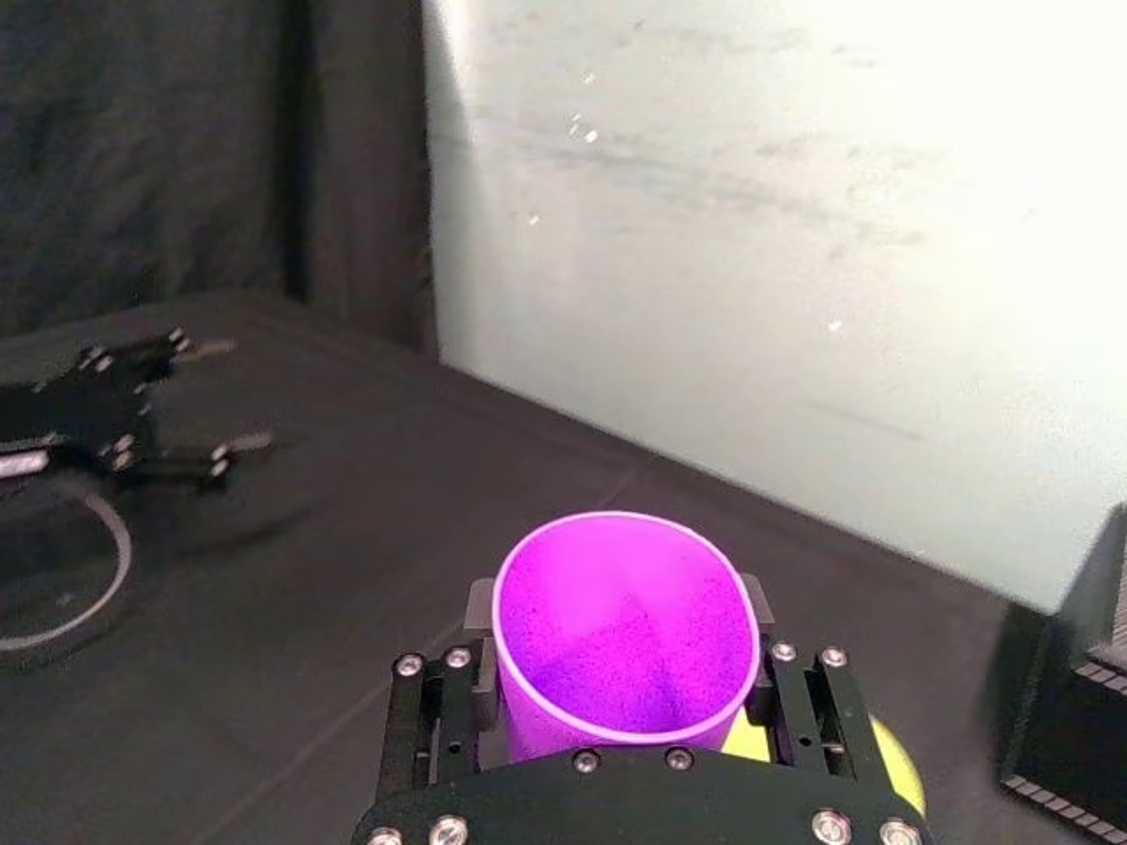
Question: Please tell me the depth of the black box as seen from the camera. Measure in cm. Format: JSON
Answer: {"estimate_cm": 28.2}

